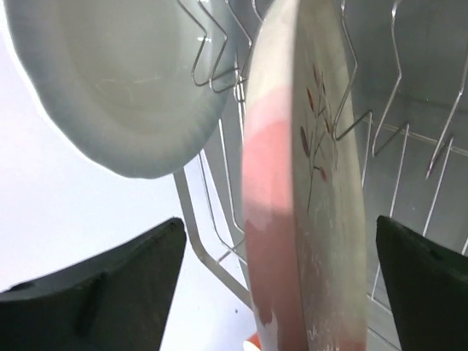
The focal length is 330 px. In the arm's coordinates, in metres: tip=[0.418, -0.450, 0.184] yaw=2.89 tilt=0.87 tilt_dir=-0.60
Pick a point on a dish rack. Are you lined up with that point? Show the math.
Dish rack: pixel (443, 138)
Spot straight below the gripper: (445, 122)
Error right in the image ≈ 0.001 m
Error up in the image ≈ -0.012 m
Image right, in the arm's axes = (cos(yaw), sin(yaw)) = (cos(2.89), sin(2.89)) = (-0.969, 0.249)
Image up, in the arm's axes = (-sin(yaw), cos(yaw)) = (-0.249, -0.969)
Move = error right × image right + error up × image up = 0.001 × (-0.969, 0.249) + (-0.012) × (-0.249, -0.969) = (0.002, 0.012) m
Target = tip + move = (0.418, -0.450) + (0.002, 0.012) = (0.420, -0.438) m
Distance to move = √(0.002² + 0.012²) = 0.012 m
Lined up (within 0.02 m)? 0.012 < 0.02, so yes
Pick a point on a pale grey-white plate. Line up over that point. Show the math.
Pale grey-white plate: pixel (119, 70)
Spot straight below the gripper: (445, 122)
Error right in the image ≈ -0.143 m
Error up in the image ≈ 0.040 m
Image right, in the arm's axes = (cos(yaw), sin(yaw)) = (cos(2.89), sin(2.89)) = (-0.969, 0.249)
Image up, in the arm's axes = (-sin(yaw), cos(yaw)) = (-0.249, -0.969)
Move = error right × image right + error up × image up = -0.143 × (-0.969, 0.249) + 0.040 × (-0.249, -0.969) = (0.129, -0.074) m
Target = tip + move = (0.418, -0.450) + (0.129, -0.074) = (0.547, -0.524) m
Distance to move = √(0.129² + (-0.074)²) = 0.149 m
Lined up to begin with (within 0.02 m)? 0.149 ≥ 0.02, so no
